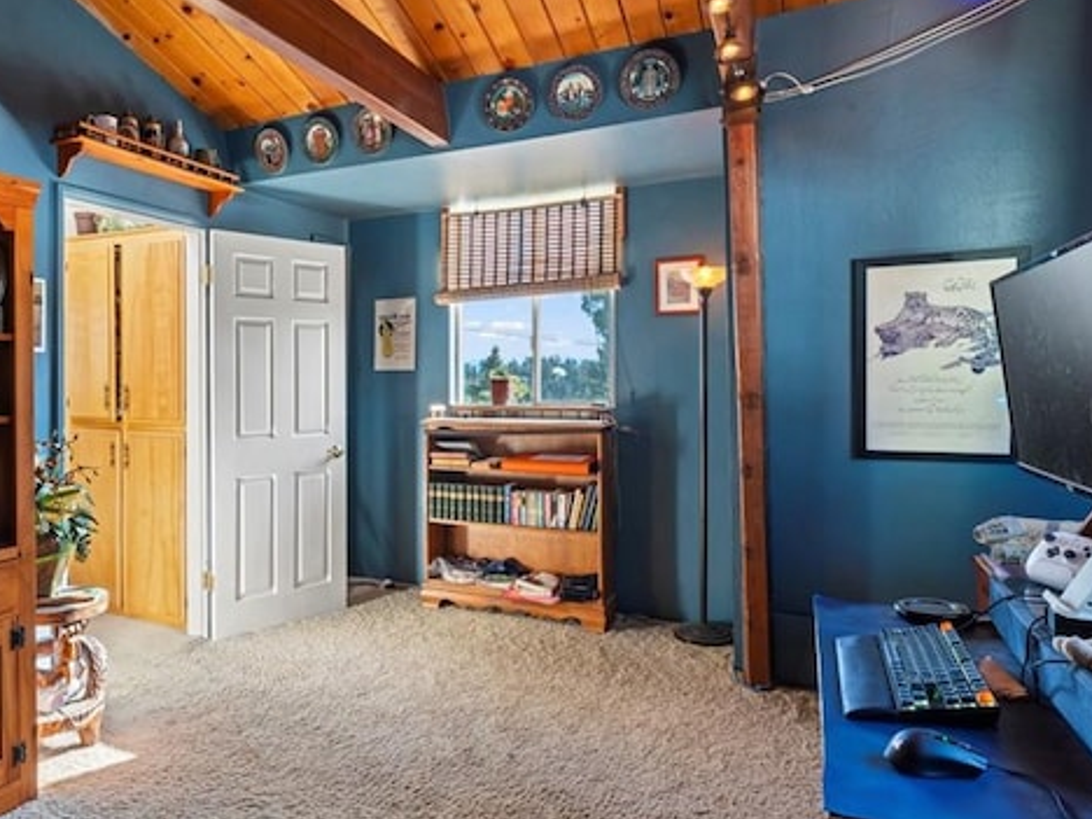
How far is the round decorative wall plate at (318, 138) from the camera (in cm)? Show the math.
Endpoints: (321, 112), (321, 164)
Actual span ~ 25.3 cm
Span in pixels = 164 - 112 = 52 px
Focal length ~ 780 px
Distance from the camera = focal length * actual span / span in pixels = 780 * 25.3 / 52 = 379.5 cm
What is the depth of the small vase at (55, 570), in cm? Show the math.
Endpoints: (55, 547), (55, 594)
Actual span ~ 16.8 cm
Span in pixels = 594 - 547 = 47 px
Distance from the camera = focal length * actual span / span in pixels = 780 * 16.8 / 47 = 278.8 cm
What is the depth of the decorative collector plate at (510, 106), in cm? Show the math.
Endpoints: (507, 74), (507, 132)
Actual span ~ 25.5 cm
Span in pixels = 132 - 74 = 58 px
Distance from the camera = focal length * actual span / span in pixels = 780 * 25.5 / 58 = 342.9 cm
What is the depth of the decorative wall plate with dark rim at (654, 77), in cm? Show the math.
Endpoints: (618, 78), (682, 78)
Actual span ~ 25.8 cm
Span in pixels = 682 - 618 = 64 px
Distance from the camera = focal length * actual span / span in pixels = 780 * 25.8 / 64 = 314.4 cm
